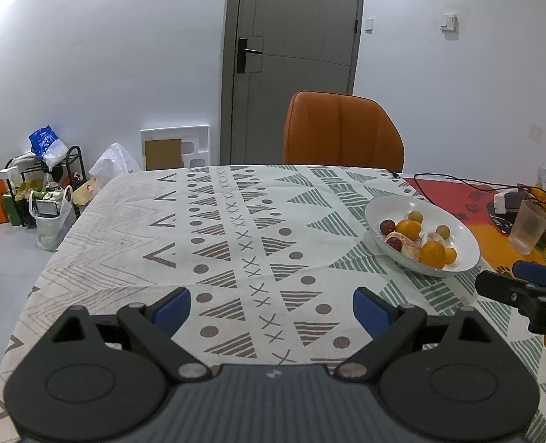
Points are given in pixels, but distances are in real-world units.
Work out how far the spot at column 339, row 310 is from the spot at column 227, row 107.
163.5 centimeters

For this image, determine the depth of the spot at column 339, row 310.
29.3 centimeters

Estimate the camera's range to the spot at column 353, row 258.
36.5 centimeters

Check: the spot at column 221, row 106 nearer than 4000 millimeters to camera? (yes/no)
yes

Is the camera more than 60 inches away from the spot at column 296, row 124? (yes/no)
no

